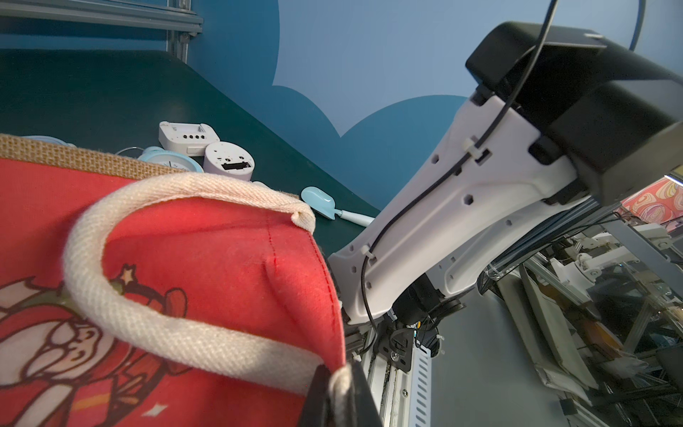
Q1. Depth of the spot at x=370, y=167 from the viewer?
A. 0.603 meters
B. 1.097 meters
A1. A

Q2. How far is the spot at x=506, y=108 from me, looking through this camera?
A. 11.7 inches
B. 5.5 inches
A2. B

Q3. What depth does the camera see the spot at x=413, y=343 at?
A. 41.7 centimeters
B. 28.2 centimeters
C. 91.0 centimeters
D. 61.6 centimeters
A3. A

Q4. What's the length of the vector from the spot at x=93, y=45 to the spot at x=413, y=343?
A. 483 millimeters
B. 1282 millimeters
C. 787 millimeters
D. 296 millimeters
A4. C

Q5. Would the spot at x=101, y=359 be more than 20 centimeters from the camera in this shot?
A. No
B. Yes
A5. A

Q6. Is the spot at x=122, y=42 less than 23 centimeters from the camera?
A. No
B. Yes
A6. A

